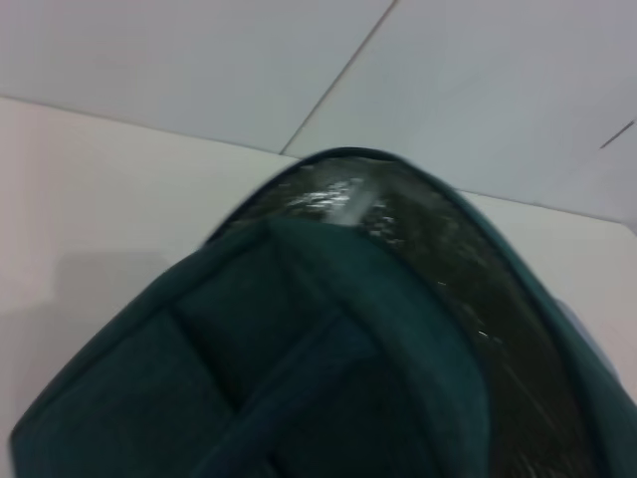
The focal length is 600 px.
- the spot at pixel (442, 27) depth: 0.455 m
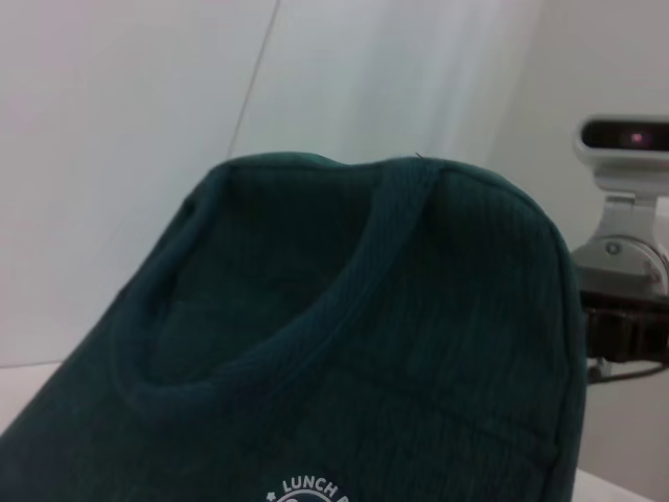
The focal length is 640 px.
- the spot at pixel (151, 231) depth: 0.580 m
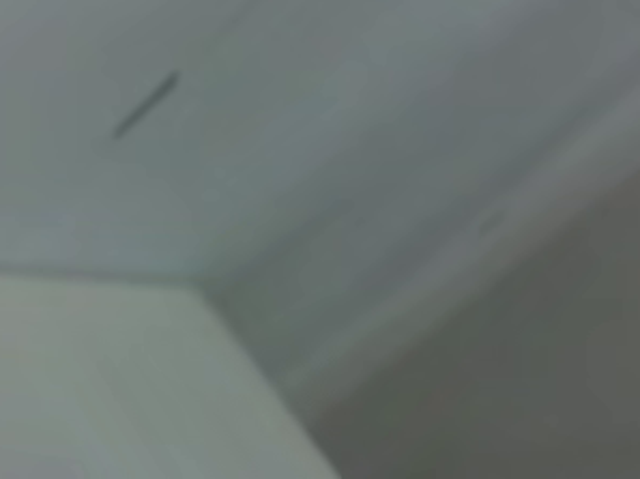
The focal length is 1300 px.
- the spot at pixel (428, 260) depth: 1.245 m
